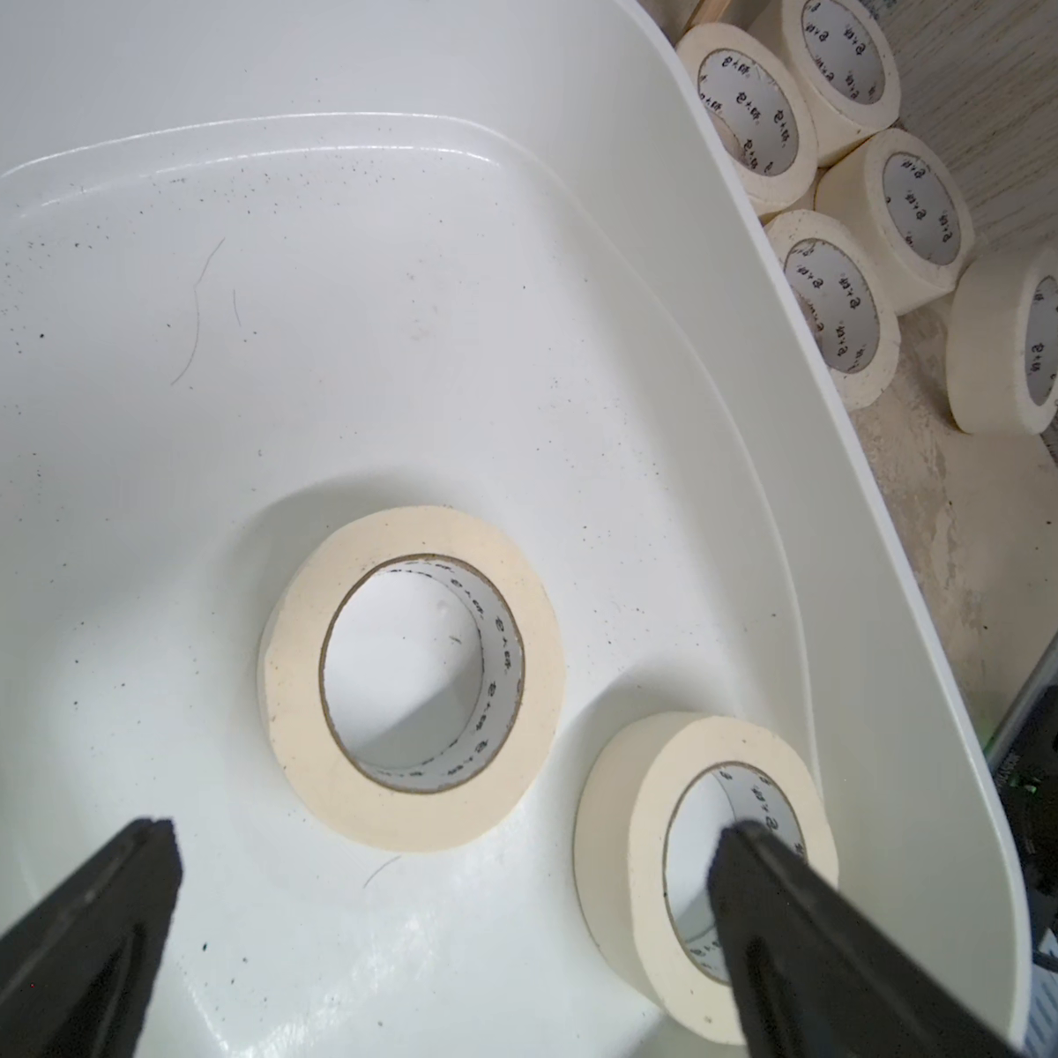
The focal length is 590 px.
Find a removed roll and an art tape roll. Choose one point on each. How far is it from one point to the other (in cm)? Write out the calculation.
Removed roll: pixel (852, 321), depth ~ 38.3 cm
Art tape roll: pixel (428, 806), depth ~ 20.1 cm
Offset across the image ~ 33.8 cm
Depth offset = 38.3 - 20.1 = 18.2 cm
Total distance = sqrt(offset across the image**2 + depth offset**2) = sqrt(33.8**2 + 18.2**2) = 38.4 cm
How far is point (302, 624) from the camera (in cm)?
19.9
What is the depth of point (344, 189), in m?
0.27
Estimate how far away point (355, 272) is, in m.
0.27
